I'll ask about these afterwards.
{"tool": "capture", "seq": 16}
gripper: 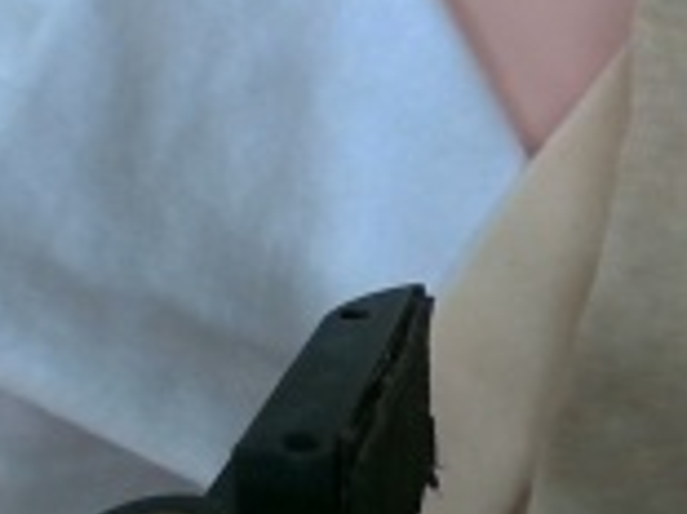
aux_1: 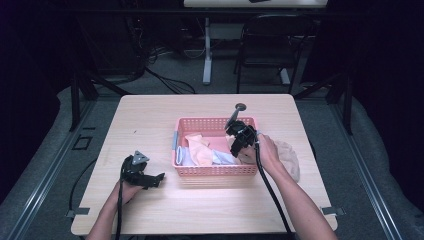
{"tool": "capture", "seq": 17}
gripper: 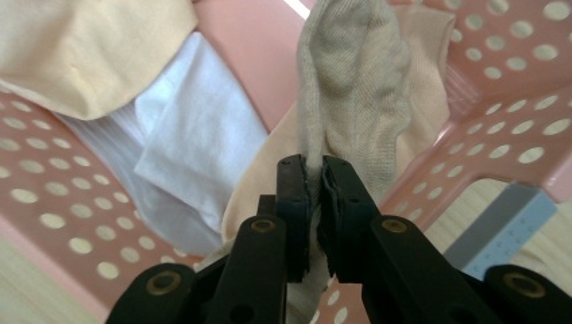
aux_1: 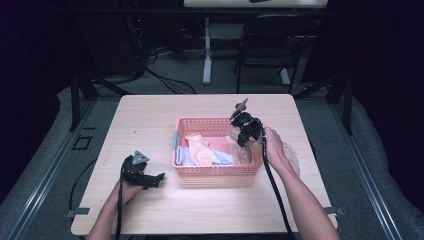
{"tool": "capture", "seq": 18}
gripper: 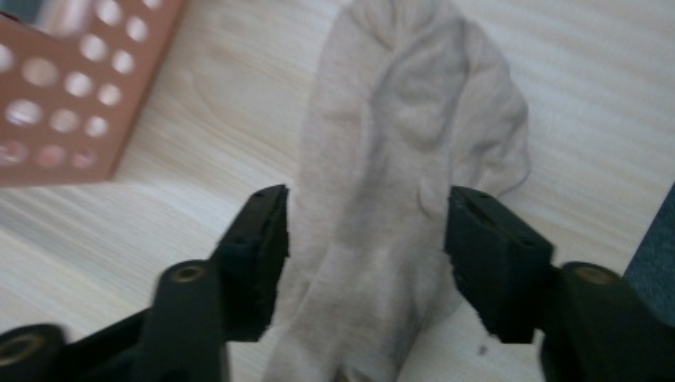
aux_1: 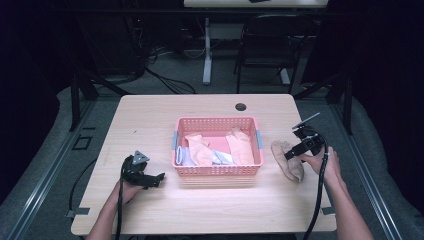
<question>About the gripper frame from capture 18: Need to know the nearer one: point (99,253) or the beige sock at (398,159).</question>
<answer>the beige sock at (398,159)</answer>
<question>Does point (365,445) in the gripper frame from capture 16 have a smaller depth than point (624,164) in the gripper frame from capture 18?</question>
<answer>yes</answer>
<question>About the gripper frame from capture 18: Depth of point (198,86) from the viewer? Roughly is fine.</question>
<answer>7 inches</answer>
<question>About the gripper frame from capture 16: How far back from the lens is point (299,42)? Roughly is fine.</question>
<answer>5 inches</answer>
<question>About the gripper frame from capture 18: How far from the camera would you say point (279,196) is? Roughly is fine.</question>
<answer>4 inches</answer>
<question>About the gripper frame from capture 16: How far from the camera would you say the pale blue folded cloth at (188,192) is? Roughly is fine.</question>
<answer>5 inches</answer>
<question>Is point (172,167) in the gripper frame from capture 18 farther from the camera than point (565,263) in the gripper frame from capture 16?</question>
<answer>yes</answer>
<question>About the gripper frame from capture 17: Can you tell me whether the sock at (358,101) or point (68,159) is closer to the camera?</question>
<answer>the sock at (358,101)</answer>
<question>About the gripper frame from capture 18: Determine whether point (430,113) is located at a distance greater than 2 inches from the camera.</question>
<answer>yes</answer>
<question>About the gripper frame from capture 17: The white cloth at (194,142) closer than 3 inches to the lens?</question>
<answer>no</answer>
